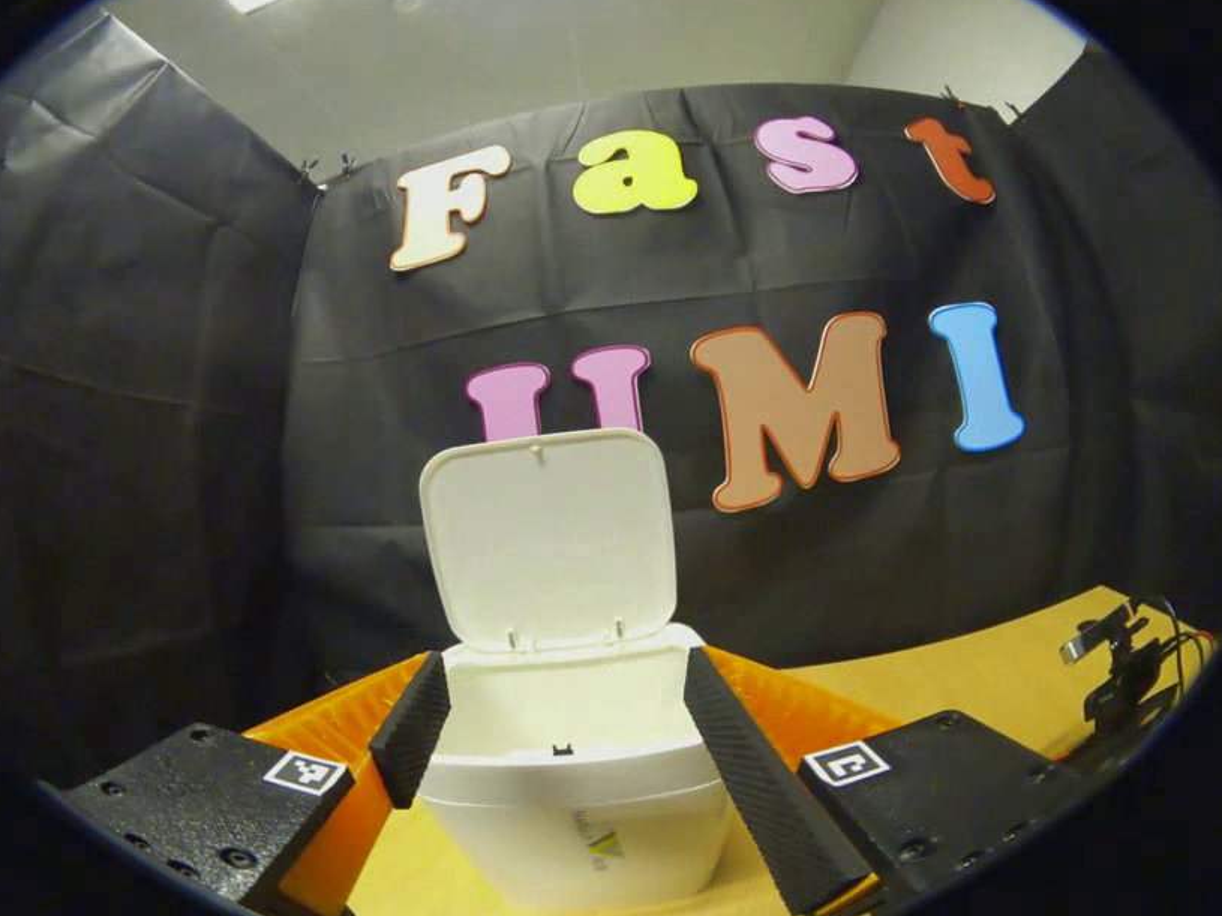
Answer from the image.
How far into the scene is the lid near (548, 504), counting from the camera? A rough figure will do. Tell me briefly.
In this image, the depth of the lid near (548, 504) is roughly 34 cm.

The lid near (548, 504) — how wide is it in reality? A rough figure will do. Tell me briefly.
In reality, the lid near (548, 504) is 18 cm wide.

